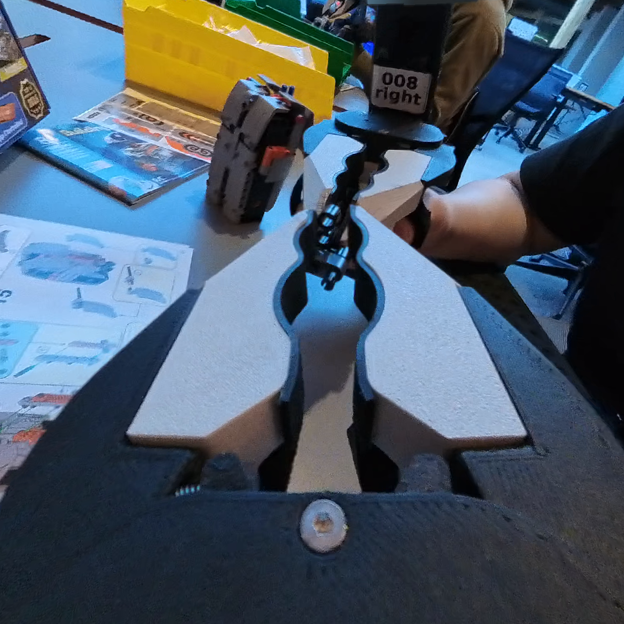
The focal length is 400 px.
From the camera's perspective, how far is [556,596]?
0.159ft

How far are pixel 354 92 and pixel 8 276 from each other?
3.174ft

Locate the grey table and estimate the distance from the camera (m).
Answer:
[75, 199], 0.313 m

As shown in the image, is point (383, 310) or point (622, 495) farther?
point (383, 310)

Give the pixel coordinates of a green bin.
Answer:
(286, 19)

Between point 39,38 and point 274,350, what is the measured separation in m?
0.69

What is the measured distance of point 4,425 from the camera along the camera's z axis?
18.7 cm

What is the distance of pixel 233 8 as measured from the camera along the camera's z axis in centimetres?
77.0

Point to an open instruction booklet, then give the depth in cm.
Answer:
(14, 312), 23.0 cm

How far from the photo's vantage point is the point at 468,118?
124.5cm

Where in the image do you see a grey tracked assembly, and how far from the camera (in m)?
[256, 153], 0.315 m

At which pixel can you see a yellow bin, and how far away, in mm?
(219, 60), 489 mm

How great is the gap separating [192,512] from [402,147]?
224 mm

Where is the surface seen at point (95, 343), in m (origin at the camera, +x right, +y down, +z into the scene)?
(-0.116, 0.014, 0.230)

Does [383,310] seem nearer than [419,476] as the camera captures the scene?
No

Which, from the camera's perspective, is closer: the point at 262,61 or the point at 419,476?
the point at 419,476

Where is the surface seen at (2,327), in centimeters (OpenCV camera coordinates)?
(-15.9, 0.5, 22.1)

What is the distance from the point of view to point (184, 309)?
3.65 inches

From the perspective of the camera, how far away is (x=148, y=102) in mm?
479

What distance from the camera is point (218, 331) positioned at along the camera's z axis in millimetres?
87

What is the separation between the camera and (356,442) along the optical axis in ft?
0.80

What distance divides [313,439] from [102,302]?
5.89 inches
